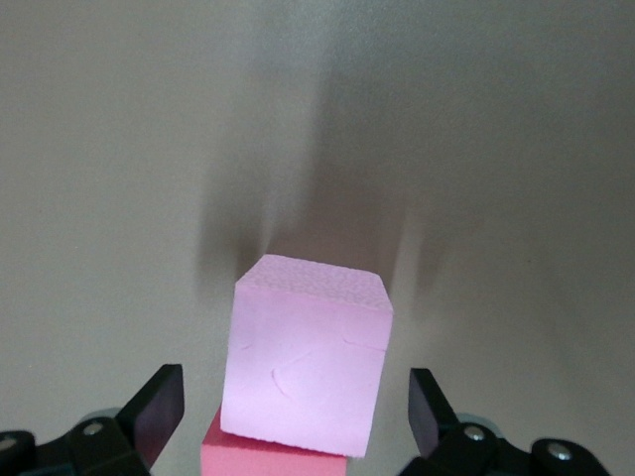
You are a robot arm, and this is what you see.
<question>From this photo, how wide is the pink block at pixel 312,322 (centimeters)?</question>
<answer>5.9 cm</answer>
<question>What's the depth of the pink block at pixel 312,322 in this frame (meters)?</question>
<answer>0.145 m</answer>
